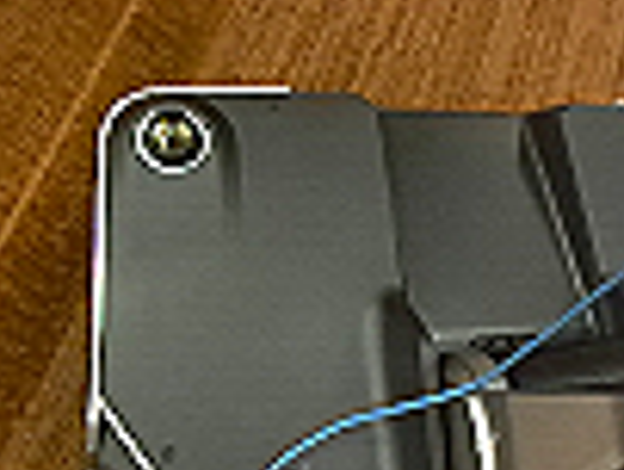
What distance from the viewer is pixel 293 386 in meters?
0.40

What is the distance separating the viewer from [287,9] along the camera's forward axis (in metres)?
0.84

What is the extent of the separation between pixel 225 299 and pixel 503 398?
0.695 ft

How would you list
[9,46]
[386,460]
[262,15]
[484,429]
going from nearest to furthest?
[484,429] → [386,460] → [9,46] → [262,15]

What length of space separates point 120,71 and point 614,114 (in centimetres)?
59.7

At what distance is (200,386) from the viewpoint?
1.318ft

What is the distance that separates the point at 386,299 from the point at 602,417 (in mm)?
199

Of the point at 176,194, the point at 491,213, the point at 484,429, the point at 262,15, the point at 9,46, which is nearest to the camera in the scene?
the point at 484,429

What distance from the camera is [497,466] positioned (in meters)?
0.32

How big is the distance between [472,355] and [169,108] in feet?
0.96

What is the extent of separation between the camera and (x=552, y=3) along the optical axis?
849 millimetres

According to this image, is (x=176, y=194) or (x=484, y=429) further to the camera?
(x=176, y=194)

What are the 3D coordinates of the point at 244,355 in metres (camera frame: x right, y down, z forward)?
(-0.048, 0.087, 0.411)

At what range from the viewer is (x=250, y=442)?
1.277 feet

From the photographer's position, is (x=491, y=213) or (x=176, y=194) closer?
(x=176, y=194)

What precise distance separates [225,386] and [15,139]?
1.576ft

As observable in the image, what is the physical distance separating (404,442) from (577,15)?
77.6 centimetres

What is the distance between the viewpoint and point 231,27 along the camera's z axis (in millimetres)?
815

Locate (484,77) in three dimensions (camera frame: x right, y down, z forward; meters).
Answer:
(0.241, -0.220, 0.765)

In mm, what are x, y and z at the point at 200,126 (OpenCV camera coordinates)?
(-85, -84, 453)

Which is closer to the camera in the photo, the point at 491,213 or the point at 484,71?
the point at 491,213

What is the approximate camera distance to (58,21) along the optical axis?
29.37 inches

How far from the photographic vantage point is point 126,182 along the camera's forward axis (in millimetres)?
441
